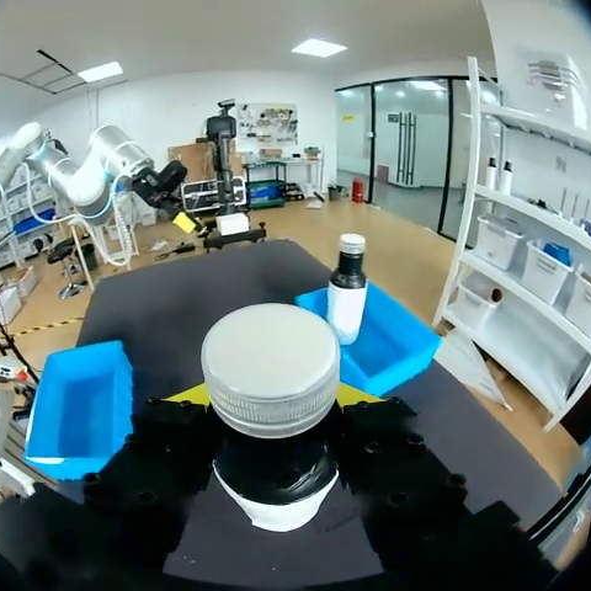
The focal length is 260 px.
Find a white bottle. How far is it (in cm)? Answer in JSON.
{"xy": [347, 283], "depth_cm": 40.3}
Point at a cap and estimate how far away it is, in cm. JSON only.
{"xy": [351, 243], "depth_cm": 37.7}
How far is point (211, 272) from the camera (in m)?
0.718
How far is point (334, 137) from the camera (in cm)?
448.1
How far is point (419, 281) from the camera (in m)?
2.153
